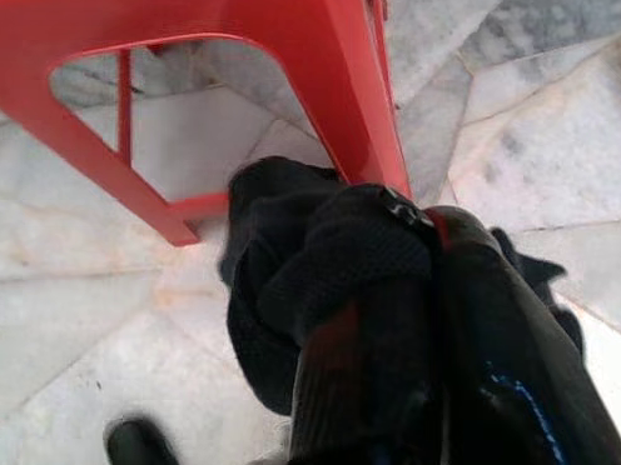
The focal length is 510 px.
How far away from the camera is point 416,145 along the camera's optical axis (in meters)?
0.669

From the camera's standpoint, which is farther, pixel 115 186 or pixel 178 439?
pixel 178 439

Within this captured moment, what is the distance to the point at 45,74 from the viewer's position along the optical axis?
12.71 inches

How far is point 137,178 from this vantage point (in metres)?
0.488

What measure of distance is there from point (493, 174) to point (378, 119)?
31.7cm

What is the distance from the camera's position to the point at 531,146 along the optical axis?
64.7 centimetres

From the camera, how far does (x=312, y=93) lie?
1.130 feet

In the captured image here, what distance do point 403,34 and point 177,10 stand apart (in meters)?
0.503

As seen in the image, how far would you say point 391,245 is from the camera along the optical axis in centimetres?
6.9

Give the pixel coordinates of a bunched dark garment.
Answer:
(272,274)

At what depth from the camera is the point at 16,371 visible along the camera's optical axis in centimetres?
69.7

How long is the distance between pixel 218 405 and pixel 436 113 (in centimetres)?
47.3

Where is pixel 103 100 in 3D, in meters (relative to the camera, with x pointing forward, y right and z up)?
(0.760, -0.296, 0.188)

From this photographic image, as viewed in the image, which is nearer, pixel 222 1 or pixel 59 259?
pixel 222 1

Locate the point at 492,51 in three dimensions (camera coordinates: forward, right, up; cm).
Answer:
(68.0, 24.6, 24.3)

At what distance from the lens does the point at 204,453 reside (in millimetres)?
633

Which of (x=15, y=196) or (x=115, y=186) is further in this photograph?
(x=15, y=196)

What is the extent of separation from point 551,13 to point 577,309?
39.9 centimetres
